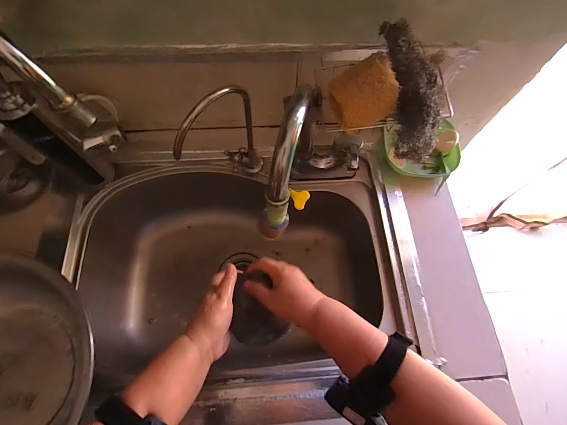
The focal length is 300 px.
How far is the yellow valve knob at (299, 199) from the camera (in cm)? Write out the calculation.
Opposite edges: (299, 190), (299, 210)
Physical size ≈ 2.4 cm
Size in the image = 210 - 190 = 20 px
Distance = focal length · physical size / size in the image = 300 · 2.4 / 20 = 36.0 cm
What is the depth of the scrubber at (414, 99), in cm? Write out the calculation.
Opposite edges: (402, 18), (422, 162)
Physical size ≈ 18.4 cm
Size in the image = √((422 - 402)² + (162 - 18)²) = 145 px
Distance = focal length · physical size / size in the image = 300 · 18.4 / 145 = 38.1 cm
